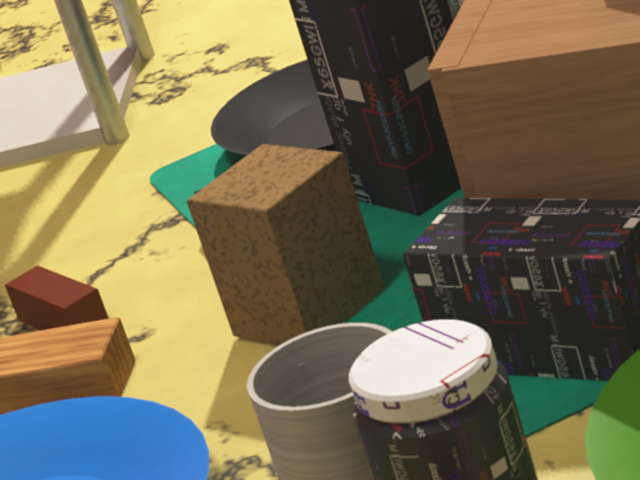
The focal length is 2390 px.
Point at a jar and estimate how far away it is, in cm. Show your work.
Position in the image: (438, 407)
Edge pixels: (360, 435), (511, 391)
Span in the image = sqrt((511 - 360)^2 + (435 - 391)^2) = 157 px
Actual span: about 7.2 cm
Depth = focal length * actual span / span in the image = 2390 * 7.2 / 157 = 109.6 cm
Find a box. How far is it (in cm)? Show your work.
Position in the image: (286, 243)
Edge pixels: (209, 264), (361, 214)
Span in the image = sqrt((361 - 209)^2 + (264 - 214)^2) = 160 px
Actual span: about 9.5 cm
Depth = focal length * actual span / span in the image = 2390 * 9.5 / 160 = 141.9 cm
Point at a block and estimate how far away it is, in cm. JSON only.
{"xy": [54, 300], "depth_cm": 149.4}
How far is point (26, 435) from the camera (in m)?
1.372
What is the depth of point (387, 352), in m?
1.109
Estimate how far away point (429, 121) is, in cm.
150.3
